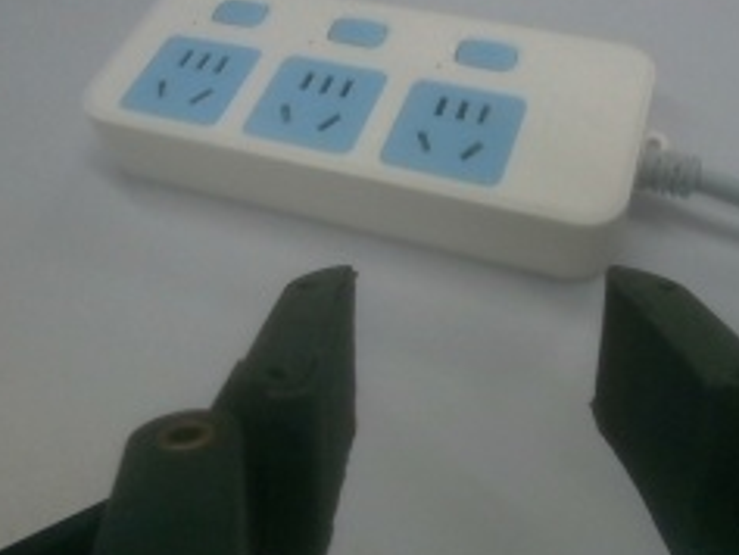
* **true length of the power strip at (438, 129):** 16.4 cm.
